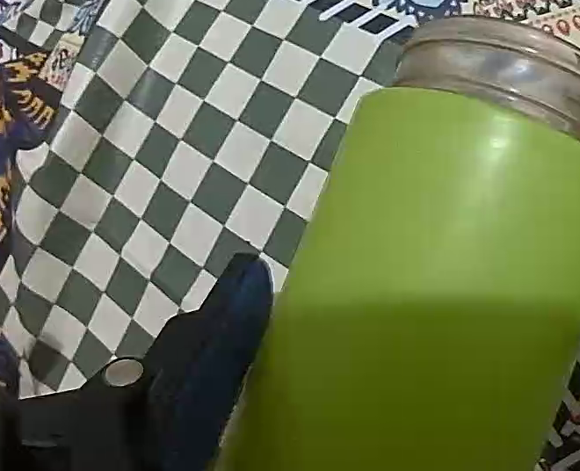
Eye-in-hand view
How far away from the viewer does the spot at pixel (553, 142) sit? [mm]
79 millimeters or so.
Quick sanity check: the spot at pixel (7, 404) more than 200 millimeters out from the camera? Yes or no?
no
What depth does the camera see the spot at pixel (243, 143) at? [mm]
Maybe 167 millimeters.
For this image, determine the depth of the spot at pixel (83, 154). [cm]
Its depth is about 17 centimeters.
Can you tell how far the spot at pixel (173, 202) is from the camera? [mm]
174 millimeters.
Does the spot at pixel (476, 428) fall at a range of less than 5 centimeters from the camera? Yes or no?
no
